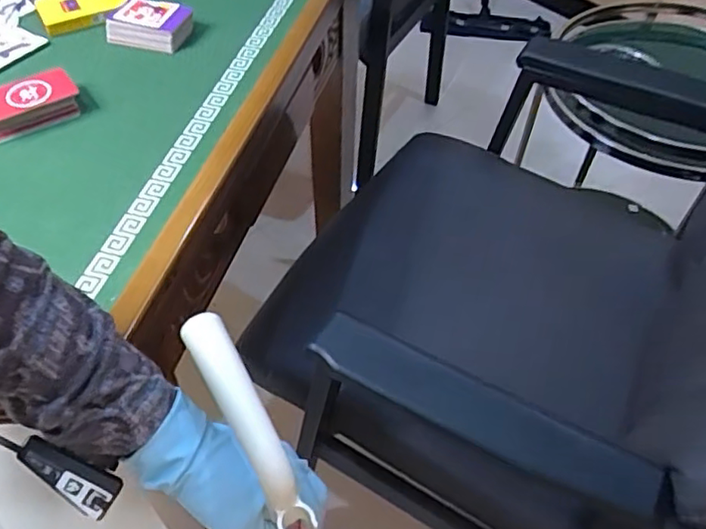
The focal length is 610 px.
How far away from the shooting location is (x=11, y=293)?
33.5 cm

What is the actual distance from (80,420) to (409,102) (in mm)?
1790

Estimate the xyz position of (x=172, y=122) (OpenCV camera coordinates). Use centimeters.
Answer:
(-18.8, -14.8, 62.9)

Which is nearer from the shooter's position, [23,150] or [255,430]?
[255,430]

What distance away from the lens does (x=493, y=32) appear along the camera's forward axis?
2.143 metres

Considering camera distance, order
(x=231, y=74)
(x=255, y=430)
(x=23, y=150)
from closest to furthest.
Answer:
(x=255, y=430) < (x=23, y=150) < (x=231, y=74)

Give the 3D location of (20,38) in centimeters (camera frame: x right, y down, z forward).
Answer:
(-40.1, -27.1, 72.2)

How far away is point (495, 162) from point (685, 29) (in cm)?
47.2

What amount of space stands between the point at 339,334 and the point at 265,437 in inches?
7.25

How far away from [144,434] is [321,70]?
2.187 ft

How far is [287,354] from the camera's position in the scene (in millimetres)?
789

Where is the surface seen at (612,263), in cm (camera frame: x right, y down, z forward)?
(36.5, 0.0, 88.0)

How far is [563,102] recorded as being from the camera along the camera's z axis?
1045 mm

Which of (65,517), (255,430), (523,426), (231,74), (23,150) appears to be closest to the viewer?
(255,430)

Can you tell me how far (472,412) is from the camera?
499 millimetres

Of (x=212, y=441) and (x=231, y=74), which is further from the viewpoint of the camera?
(x=231, y=74)

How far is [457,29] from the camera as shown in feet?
7.168

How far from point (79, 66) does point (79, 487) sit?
492mm

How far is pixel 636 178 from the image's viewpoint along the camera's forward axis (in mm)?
1607

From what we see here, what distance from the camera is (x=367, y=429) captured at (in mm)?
707

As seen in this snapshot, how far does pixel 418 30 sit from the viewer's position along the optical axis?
2.114m

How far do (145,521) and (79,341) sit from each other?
88.3cm

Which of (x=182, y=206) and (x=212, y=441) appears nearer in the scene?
(x=212, y=441)
